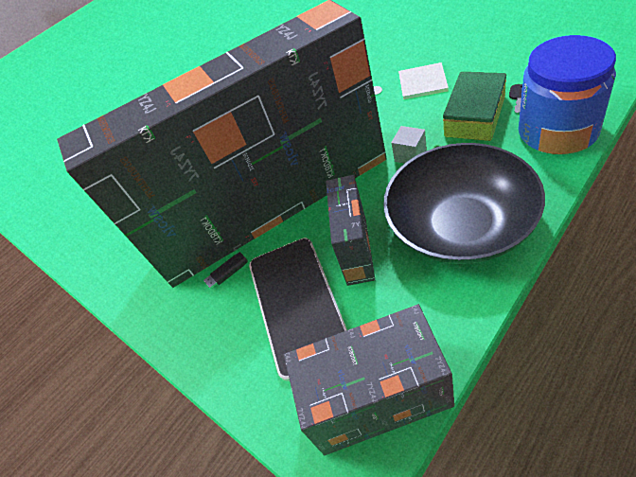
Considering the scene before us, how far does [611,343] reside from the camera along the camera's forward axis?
120.8 cm

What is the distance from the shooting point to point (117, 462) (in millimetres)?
1359

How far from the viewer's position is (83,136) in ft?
1.37

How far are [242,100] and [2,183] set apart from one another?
1.700ft

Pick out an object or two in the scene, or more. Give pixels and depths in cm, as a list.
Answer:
- bowl (464,203): 49.4 cm
- jar (566,94): 44.8 cm
- box (369,380): 33.4 cm

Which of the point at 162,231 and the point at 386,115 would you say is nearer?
the point at 162,231

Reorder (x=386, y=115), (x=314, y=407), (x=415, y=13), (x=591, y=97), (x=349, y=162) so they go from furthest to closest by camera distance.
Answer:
(x=415, y=13) → (x=386, y=115) → (x=349, y=162) → (x=591, y=97) → (x=314, y=407)

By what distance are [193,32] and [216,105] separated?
1.904ft

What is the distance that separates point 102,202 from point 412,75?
438 mm

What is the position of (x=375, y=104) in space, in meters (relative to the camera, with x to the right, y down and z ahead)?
(0.062, -0.144, 0.507)

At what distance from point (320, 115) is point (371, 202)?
114 mm

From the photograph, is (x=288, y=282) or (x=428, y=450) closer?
(x=428, y=450)

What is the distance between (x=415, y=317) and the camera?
355mm

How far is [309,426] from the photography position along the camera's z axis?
32.6cm

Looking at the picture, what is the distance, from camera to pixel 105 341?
163.7 centimetres

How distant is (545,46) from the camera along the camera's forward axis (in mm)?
474

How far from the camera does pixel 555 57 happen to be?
18.13 inches

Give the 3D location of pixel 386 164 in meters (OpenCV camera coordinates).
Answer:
(0.083, -0.089, 0.565)
